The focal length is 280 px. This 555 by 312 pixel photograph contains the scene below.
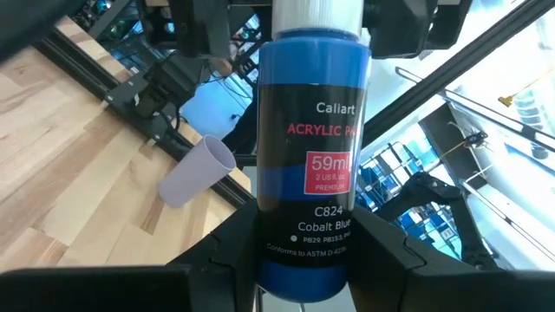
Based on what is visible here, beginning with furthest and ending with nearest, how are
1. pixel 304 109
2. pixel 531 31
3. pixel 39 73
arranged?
pixel 531 31 > pixel 39 73 > pixel 304 109

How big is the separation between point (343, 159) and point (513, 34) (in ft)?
2.231

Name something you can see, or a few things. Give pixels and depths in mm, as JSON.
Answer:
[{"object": "bottle", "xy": [310, 148], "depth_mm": 78}, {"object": "purple cup", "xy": [197, 172], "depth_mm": 474}]

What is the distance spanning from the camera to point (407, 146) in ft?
15.343

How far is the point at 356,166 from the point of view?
87 mm

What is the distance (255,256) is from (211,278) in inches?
1.61

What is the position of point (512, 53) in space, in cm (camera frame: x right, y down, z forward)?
(237.1, -107.0, 281.8)

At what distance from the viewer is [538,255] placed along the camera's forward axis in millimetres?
3684

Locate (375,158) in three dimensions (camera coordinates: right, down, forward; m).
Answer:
(1.662, -0.009, 4.828)

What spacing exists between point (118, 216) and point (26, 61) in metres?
0.296

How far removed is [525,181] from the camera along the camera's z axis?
11.953 ft

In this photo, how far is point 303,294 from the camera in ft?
0.273

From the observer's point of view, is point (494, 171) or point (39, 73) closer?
point (39, 73)

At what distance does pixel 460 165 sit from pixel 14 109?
205.92 inches

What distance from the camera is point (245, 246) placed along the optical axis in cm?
6.9

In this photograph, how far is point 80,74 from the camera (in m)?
0.508

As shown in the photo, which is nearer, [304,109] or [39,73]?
[304,109]

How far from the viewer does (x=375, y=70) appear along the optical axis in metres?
4.375
